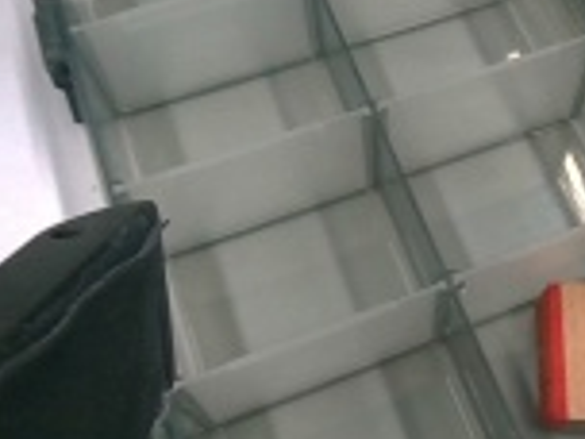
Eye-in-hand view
> Depth reading at the surface at (x=406, y=236)? Spell it out.
twenty-three centimetres
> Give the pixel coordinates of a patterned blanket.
no patterned blanket in this image
> What's the depth of the box at pixel (x=282, y=109) in this frame? Spell it out.
twenty-five centimetres
